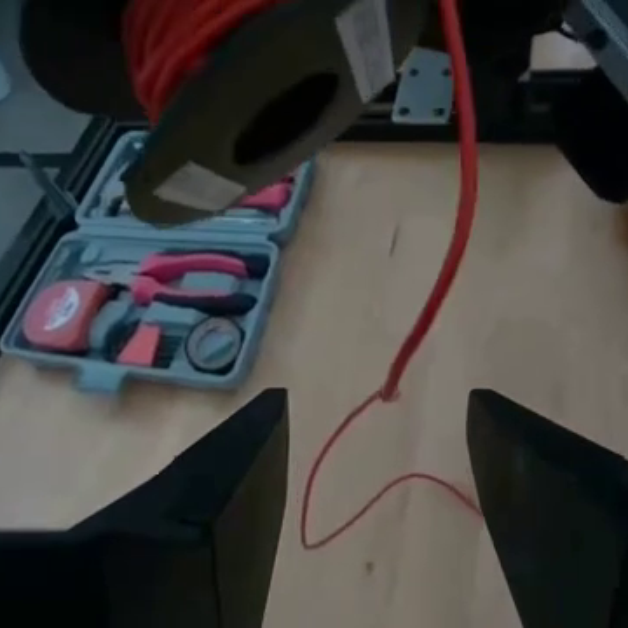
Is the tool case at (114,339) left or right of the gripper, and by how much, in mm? left 174
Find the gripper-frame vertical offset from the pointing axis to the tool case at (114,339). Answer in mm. down 104
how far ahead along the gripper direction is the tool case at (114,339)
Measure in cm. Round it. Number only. 30
